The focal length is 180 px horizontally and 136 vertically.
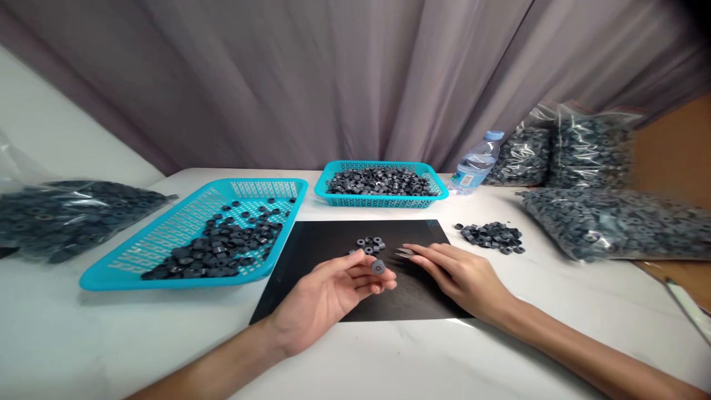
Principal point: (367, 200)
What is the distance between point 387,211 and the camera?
15.43 inches

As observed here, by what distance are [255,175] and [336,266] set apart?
19.81 inches

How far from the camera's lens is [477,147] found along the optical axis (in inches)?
15.05

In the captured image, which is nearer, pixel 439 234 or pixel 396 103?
pixel 439 234

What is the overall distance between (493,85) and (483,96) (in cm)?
2.6

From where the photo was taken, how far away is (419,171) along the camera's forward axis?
494 millimetres

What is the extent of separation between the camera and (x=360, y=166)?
1.624 ft

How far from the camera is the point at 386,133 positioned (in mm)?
458

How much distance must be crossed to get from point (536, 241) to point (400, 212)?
0.866 feet

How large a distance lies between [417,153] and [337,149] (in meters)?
0.23

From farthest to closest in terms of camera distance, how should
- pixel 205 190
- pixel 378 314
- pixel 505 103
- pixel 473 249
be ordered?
pixel 505 103 → pixel 205 190 → pixel 473 249 → pixel 378 314

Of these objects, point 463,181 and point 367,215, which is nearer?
point 367,215

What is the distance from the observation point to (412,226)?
1.182 feet

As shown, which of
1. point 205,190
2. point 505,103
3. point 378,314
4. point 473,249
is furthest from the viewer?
point 505,103

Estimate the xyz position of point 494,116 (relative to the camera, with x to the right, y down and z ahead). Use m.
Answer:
(0.298, -0.263, 0.416)

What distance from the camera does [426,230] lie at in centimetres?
35.1

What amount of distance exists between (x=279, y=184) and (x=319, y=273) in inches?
12.24

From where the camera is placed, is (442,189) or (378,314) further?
(442,189)

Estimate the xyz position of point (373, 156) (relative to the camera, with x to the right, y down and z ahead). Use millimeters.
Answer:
(16, -168, 506)

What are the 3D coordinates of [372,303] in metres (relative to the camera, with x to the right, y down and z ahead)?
(0.005, 0.181, 0.235)

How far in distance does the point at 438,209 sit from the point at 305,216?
0.974 feet

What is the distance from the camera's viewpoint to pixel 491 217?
389 millimetres

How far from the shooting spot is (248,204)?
40.1 cm
